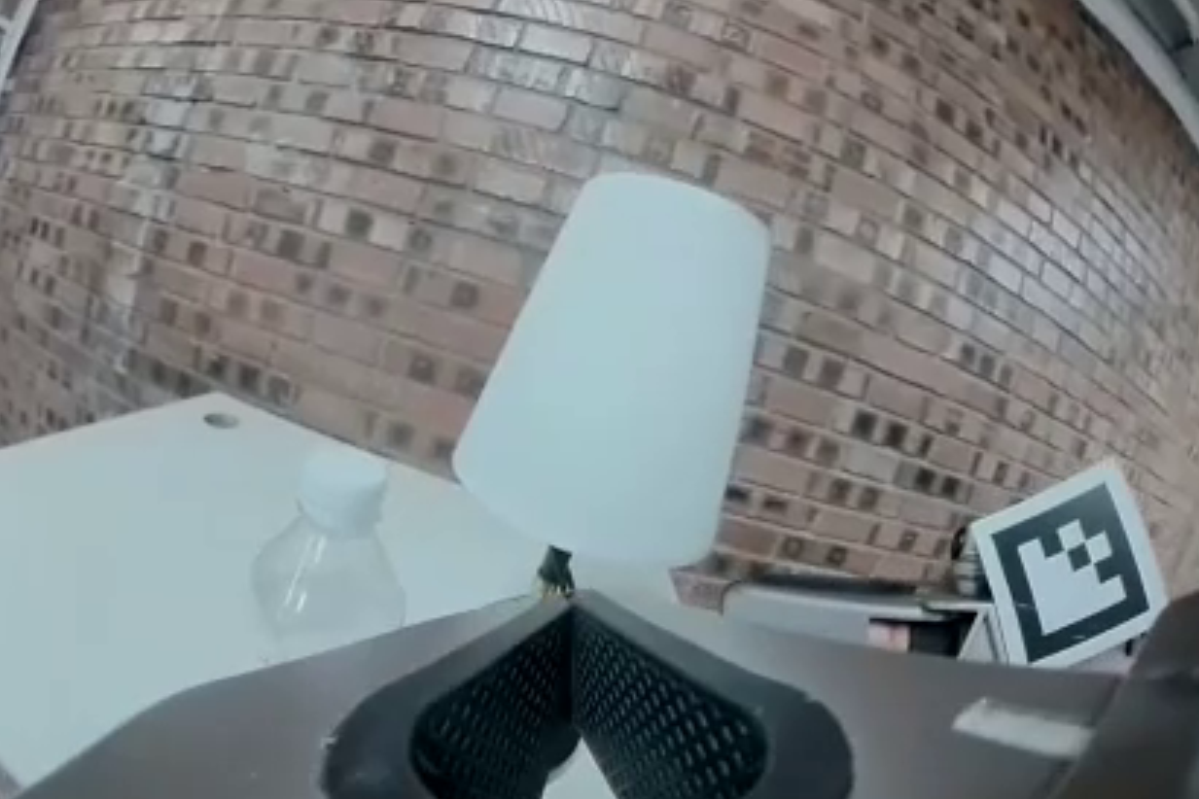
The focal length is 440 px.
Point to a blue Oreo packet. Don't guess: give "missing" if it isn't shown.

missing

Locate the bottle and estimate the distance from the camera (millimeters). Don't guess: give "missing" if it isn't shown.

(x=322, y=555), 145 millimeters

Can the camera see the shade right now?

Yes

